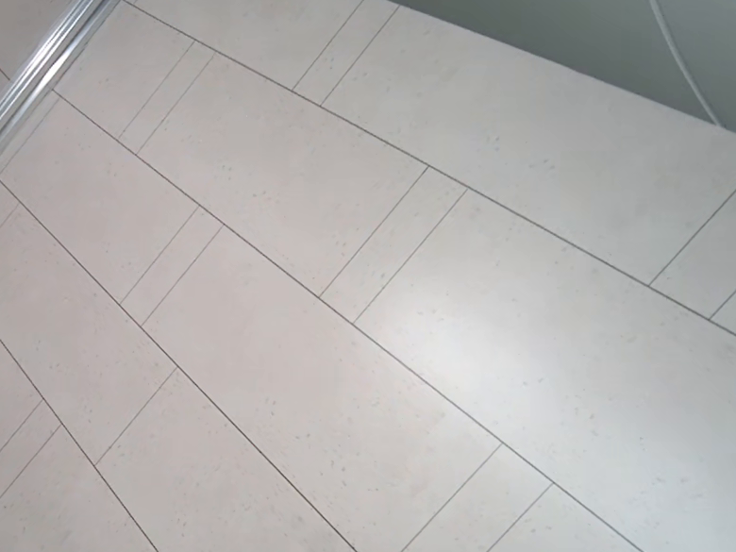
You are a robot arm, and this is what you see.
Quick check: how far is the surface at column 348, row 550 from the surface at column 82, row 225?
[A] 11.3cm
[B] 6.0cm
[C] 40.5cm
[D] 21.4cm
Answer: [C] 40.5cm
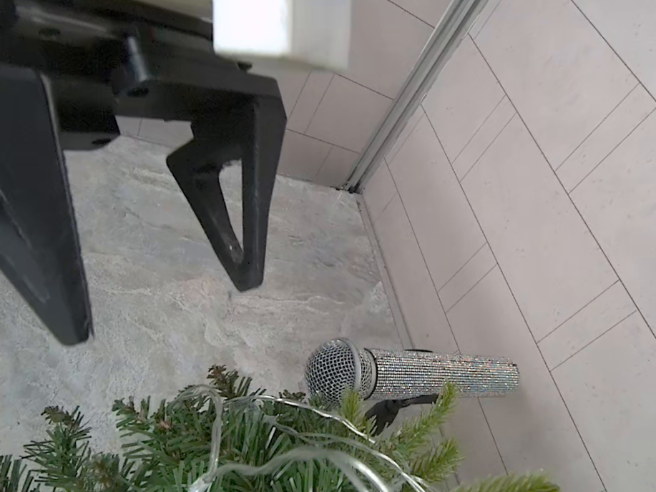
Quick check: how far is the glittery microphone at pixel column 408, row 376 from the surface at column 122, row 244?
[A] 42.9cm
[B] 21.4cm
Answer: [A] 42.9cm
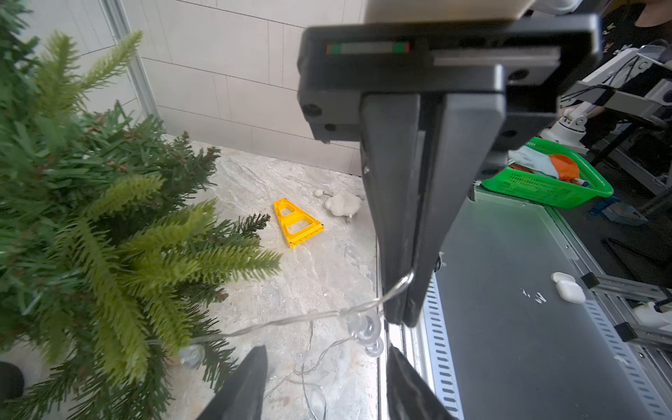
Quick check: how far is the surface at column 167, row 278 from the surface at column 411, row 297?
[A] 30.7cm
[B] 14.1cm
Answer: [B] 14.1cm
